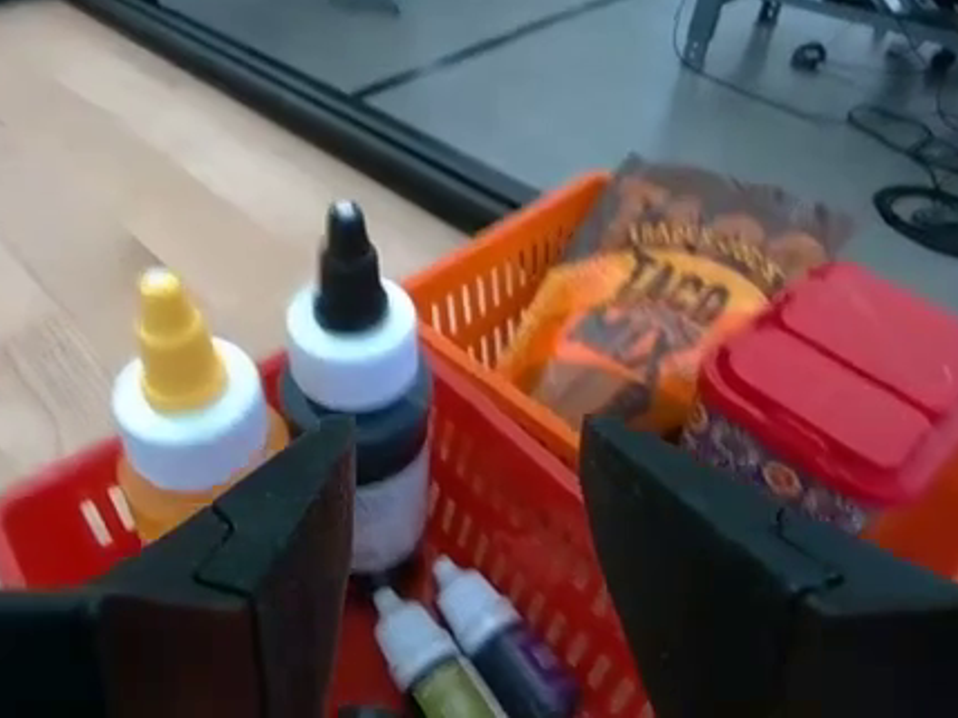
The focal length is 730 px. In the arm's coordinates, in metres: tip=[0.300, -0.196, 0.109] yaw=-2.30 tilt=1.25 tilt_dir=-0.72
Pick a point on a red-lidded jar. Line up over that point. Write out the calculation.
Red-lidded jar: at (840, 388)
Spot straight below the gripper: (451, 696)
Error right in the image ~ 0.083 m
Error up in the image ~ 0.035 m
Image right, in the arm's axes = (cos(yaw), sin(yaw)) = (cos(-2.30), sin(-2.30)) = (-0.666, -0.746)
Image up, in the arm's axes = (-sin(yaw), cos(yaw)) = (0.746, -0.666)
Move = error right * image right + error up * image up = 0.083 * (-0.666, -0.746) + 0.035 * (0.746, -0.666) = (-0.029, -0.085) m
Goal = tip + move = (0.300, -0.196) + (-0.029, -0.085) = (0.271, -0.281) m
Length of the move = sqrt((-0.029)**2 + (-0.085)**2) = 0.090 m
Lined up already (within 0.02 m)? 0.090 >= 0.02, so no
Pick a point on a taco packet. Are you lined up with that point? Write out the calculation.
Taco packet: at (641, 316)
Spot straight below the gripper: (451, 696)
Error right in the image ~ 0.065 m
Error up in the image ~ 0.104 m
Image right, in the arm's axes = (cos(yaw), sin(yaw)) = (cos(-2.30), sin(-2.30)) = (-0.666, -0.746)
Image up, in the arm's axes = (-sin(yaw), cos(yaw)) = (0.746, -0.666)
Move = error right * image right + error up * image up = 0.065 * (-0.666, -0.746) + 0.104 * (0.746, -0.666) = (0.034, -0.118) m
Goal = tip + move = (0.300, -0.196) + (0.034, -0.118) = (0.334, -0.314) m
Length of the move = sqrt(0.034**2 + (-0.118)**2) = 0.123 m
Lined up (within 0.02 m)? 0.123 >= 0.02, so no
